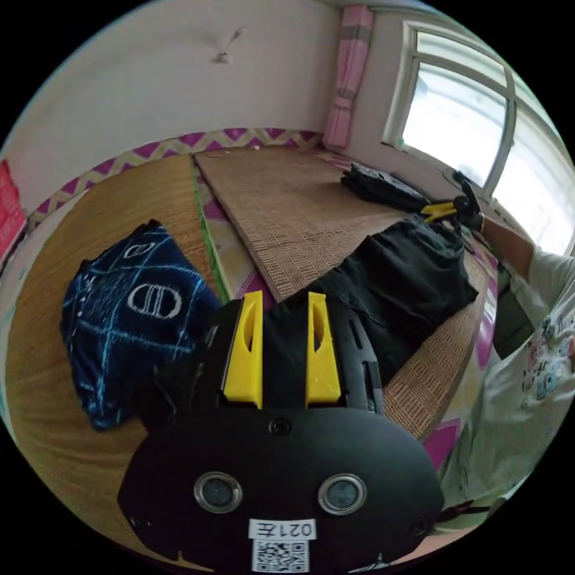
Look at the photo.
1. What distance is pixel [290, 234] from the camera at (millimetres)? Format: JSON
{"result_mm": 430}
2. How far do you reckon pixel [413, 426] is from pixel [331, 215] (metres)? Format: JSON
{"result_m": 0.575}
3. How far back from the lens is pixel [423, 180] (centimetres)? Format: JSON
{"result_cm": 110.0}
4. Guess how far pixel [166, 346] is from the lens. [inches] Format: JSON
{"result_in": 7.5}
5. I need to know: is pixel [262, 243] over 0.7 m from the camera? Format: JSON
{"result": false}
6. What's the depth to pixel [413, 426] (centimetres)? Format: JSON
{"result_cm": 18.0}
